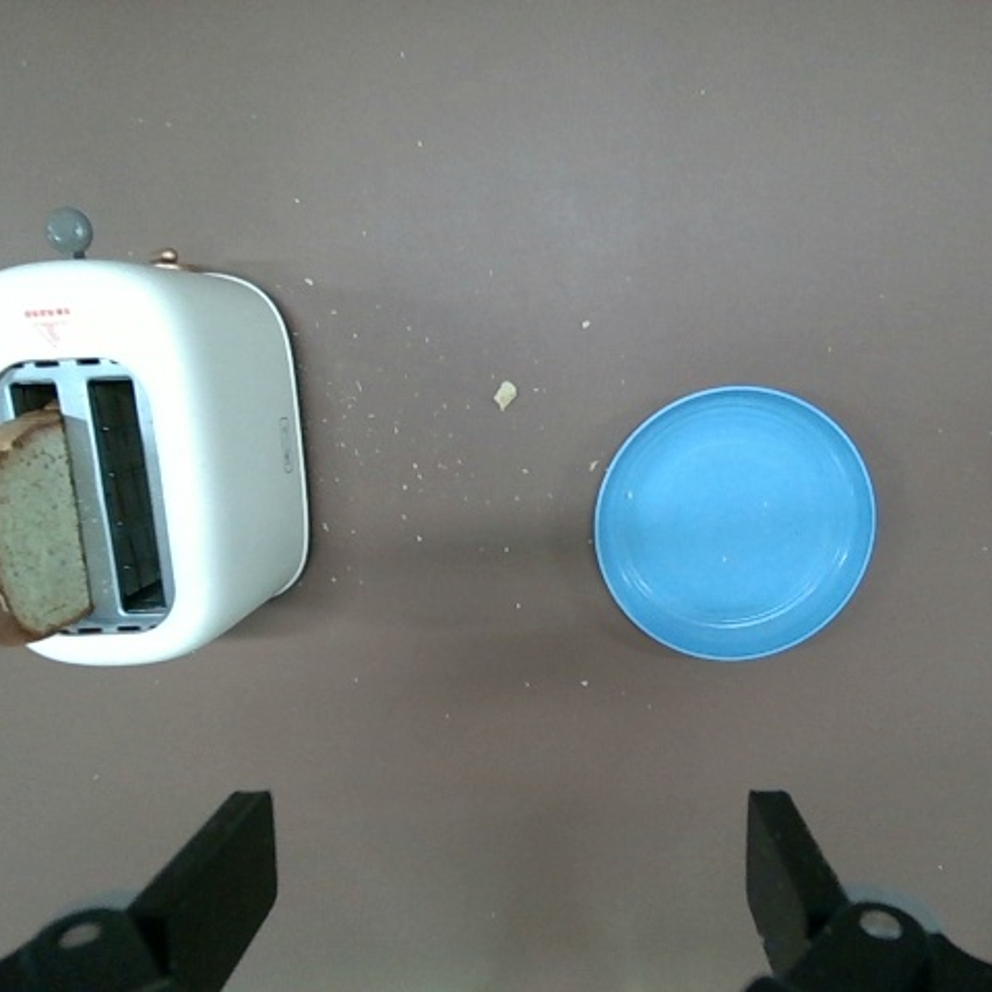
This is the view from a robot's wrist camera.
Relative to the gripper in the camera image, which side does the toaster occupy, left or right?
left
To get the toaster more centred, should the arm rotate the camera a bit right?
no
